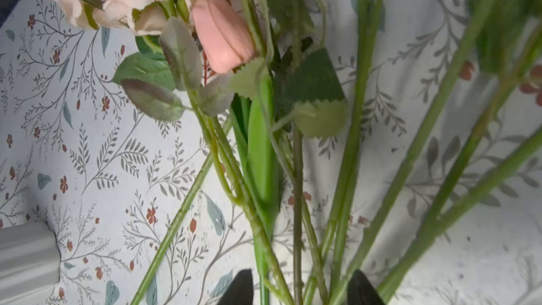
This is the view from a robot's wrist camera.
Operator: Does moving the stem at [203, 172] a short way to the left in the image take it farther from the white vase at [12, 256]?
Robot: no
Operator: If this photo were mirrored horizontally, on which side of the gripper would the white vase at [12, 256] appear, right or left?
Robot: right
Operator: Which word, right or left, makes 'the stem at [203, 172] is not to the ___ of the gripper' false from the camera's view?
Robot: left
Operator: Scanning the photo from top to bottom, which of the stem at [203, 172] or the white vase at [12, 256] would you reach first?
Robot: the stem
